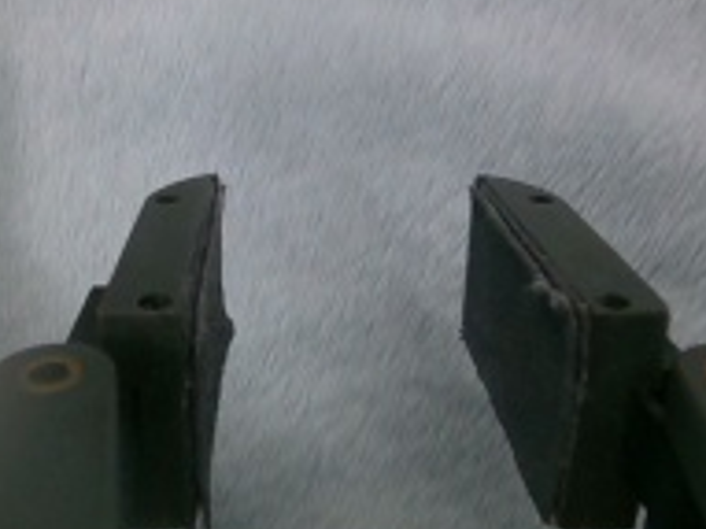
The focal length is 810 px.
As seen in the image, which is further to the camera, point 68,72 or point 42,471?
point 68,72

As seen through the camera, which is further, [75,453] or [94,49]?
[94,49]

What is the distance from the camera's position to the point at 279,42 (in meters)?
0.17

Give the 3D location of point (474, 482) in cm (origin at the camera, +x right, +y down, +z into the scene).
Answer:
(2.0, 3.7, 14.2)

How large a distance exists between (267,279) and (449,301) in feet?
0.11

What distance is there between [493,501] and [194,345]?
0.08 metres

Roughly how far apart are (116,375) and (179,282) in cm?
1.2

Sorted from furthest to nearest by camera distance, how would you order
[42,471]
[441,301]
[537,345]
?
[441,301] → [537,345] → [42,471]

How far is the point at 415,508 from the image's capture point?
0.463 ft

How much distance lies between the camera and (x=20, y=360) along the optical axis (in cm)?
6.9

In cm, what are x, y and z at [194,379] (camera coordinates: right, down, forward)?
(-1.5, 1.0, 7.4)

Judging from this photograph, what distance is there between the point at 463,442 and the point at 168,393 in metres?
0.08

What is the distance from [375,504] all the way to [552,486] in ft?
0.21

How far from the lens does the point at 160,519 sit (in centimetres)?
7.7

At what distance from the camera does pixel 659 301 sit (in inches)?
2.99

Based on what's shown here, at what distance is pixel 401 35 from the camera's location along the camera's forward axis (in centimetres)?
17.2

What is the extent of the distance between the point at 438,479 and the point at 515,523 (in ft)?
0.06

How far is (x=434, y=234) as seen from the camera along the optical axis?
0.16 metres

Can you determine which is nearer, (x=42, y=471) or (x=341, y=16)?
(x=42, y=471)

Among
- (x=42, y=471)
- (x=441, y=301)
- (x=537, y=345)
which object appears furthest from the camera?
(x=441, y=301)

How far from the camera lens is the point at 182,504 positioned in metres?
0.08

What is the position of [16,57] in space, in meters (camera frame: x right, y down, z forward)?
(-0.077, -0.047, 0.175)

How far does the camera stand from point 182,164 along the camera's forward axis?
0.17 m
